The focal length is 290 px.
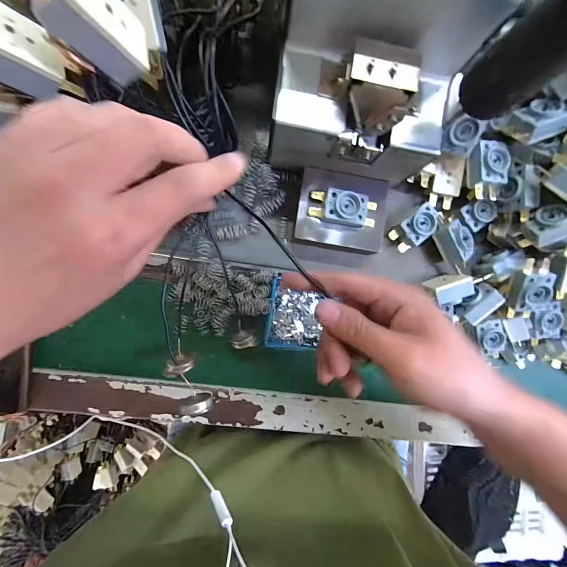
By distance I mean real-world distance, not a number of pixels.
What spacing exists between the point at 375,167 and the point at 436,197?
71mm

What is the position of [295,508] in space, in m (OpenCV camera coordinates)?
(0.011, 0.202, 0.264)

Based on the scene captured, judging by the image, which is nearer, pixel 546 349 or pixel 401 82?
pixel 401 82

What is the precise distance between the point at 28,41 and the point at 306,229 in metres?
0.197

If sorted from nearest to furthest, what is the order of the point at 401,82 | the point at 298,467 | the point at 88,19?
1. the point at 88,19
2. the point at 401,82
3. the point at 298,467

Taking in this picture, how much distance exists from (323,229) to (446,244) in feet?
0.397

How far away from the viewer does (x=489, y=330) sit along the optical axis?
0.296m

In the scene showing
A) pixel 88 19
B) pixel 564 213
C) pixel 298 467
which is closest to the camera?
pixel 88 19

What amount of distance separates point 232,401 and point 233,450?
2.15 inches

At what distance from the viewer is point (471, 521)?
49.0cm

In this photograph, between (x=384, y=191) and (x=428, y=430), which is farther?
(x=428, y=430)

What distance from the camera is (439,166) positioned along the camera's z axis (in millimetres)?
279

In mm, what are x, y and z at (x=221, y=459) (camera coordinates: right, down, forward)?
(-62, 177, 295)

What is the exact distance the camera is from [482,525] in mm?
486

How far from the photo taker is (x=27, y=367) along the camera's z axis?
275 mm

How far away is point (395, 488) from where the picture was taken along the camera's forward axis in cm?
31.6

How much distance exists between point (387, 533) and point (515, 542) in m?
0.586

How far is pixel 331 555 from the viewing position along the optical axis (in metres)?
0.232

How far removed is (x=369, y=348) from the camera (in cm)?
17.6

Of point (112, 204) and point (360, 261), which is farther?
point (360, 261)

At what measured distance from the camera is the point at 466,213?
287mm

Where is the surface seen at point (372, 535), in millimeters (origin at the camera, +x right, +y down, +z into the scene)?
(74, 209, 244)

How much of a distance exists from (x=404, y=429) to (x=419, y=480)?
32.8 cm
